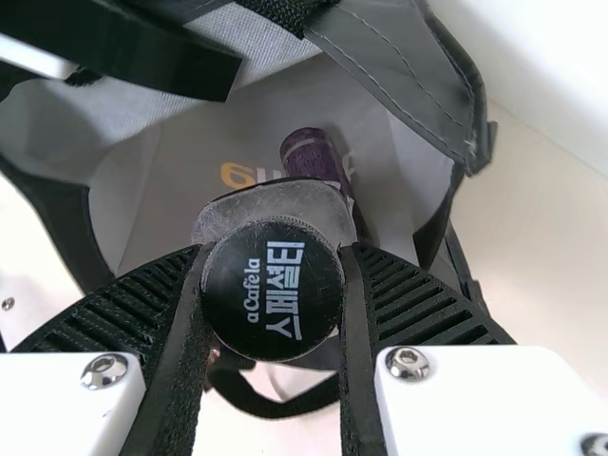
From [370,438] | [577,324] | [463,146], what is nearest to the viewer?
[370,438]

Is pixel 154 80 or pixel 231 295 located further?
pixel 154 80

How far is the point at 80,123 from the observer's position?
7.83 inches

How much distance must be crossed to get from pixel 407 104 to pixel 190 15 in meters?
0.102

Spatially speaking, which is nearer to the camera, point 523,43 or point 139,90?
point 139,90

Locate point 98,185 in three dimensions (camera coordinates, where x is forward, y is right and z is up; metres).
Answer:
(0.199, -0.111, 0.022)

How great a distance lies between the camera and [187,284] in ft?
0.315

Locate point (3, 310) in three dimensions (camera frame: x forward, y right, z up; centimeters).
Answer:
(43.0, -35.1, -9.7)

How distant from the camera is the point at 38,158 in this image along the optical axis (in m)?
0.183

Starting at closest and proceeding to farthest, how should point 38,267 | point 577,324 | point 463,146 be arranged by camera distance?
point 463,146, point 577,324, point 38,267

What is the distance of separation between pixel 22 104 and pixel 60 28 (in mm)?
92

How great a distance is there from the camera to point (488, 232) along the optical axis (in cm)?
36.7

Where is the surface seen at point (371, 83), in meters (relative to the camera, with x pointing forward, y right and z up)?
(0.132, 0.024, 0.051)

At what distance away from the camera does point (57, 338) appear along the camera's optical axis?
75 millimetres

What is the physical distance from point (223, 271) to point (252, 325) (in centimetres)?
1.6

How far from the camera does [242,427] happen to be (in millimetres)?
337

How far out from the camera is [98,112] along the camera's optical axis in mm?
194

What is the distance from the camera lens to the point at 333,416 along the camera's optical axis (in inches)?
12.92

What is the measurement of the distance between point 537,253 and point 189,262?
35.3cm

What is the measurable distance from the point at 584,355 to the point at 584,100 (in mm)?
224

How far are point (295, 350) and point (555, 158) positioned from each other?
1.316ft

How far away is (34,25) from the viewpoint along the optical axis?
121mm

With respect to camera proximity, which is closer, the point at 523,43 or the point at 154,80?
the point at 154,80
